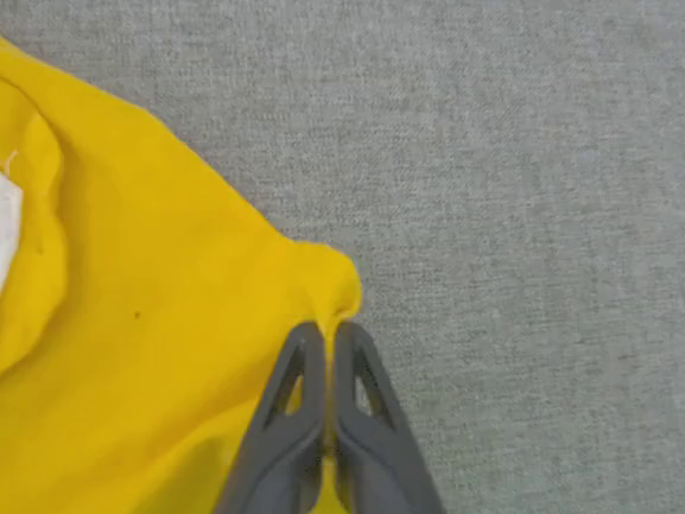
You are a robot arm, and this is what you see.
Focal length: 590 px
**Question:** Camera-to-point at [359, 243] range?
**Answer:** Looks like 14.8 cm.

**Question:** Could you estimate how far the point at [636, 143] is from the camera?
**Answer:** The camera is 17.2 cm from the point at [636, 143].

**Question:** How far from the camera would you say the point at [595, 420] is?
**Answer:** 15.0 cm from the camera.

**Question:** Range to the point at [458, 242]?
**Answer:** About 15.3 cm from the camera.

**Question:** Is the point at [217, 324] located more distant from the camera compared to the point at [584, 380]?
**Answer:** No.

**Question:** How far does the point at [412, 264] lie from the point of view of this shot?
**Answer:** It's 14.9 cm away.

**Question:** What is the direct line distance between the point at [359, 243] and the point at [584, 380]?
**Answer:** 6.8 cm

